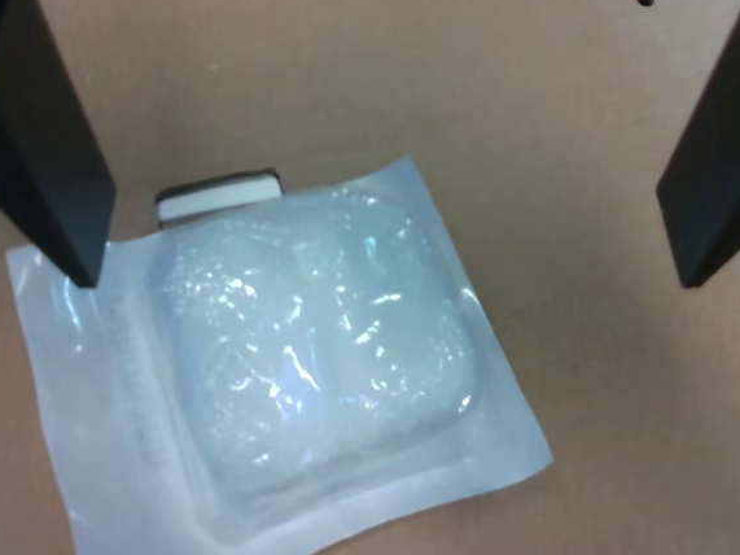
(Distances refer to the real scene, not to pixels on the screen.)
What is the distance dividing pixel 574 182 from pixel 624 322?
0.04m

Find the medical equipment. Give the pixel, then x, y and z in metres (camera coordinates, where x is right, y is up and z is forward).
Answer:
[319,352], at (-0.009, -0.013, 0.135)

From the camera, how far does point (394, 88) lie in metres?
0.19

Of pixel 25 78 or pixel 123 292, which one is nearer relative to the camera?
pixel 25 78

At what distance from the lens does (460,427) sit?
5.68 inches

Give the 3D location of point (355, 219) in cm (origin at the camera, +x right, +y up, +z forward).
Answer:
(-0.3, 1.1, 14.8)

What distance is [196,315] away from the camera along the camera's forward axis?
0.449 ft

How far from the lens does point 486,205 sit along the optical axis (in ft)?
0.59

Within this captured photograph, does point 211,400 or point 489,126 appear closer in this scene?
point 211,400

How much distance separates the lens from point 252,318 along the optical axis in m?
0.14

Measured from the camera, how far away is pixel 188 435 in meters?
0.14

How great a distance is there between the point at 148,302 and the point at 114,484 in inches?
1.34

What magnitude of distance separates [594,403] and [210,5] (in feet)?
0.42

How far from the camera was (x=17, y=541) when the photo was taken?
0.452 ft

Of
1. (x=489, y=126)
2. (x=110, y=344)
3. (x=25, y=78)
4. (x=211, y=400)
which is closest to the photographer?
(x=25, y=78)

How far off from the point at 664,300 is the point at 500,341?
0.04m

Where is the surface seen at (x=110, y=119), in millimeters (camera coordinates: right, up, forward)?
(-57, 35, 176)

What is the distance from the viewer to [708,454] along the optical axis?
16.3 centimetres
